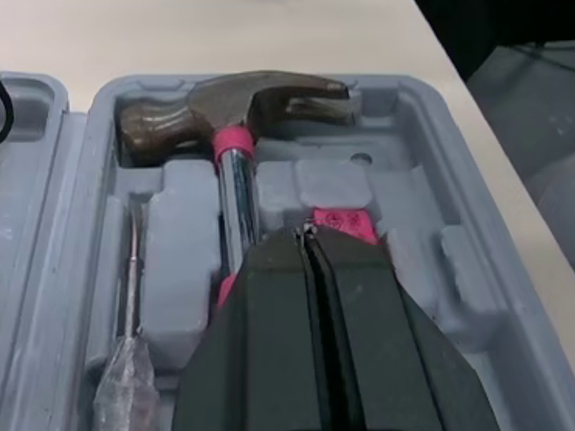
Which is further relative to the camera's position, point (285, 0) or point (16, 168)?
point (285, 0)

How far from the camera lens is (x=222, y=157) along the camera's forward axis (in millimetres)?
186

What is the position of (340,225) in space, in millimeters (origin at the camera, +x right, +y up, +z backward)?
(15, -3, -173)

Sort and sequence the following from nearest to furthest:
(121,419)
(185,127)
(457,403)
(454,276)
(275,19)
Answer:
(457,403), (121,419), (454,276), (185,127), (275,19)

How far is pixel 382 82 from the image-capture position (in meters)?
0.220

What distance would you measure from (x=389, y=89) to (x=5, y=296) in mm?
144

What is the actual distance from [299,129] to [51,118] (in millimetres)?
84

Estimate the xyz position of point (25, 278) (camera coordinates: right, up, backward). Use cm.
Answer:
(-6.7, -1.6, -15.2)

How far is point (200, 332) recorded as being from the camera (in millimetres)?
147

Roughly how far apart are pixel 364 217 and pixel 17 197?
0.331 feet

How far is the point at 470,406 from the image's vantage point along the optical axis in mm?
63

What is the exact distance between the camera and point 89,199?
0.170m

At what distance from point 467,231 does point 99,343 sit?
105 mm

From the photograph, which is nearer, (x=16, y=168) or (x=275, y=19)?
(x=16, y=168)

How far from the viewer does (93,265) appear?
0.157m

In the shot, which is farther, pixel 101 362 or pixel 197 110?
pixel 197 110

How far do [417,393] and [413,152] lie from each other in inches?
6.17

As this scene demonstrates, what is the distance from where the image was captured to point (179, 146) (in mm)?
199

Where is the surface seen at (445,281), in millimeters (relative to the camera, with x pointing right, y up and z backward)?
(43, -18, -170)

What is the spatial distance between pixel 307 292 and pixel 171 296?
8.6 cm

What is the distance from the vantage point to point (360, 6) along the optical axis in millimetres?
303

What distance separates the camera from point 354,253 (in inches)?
3.17

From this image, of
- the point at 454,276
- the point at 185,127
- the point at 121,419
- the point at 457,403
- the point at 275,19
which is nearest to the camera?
the point at 457,403
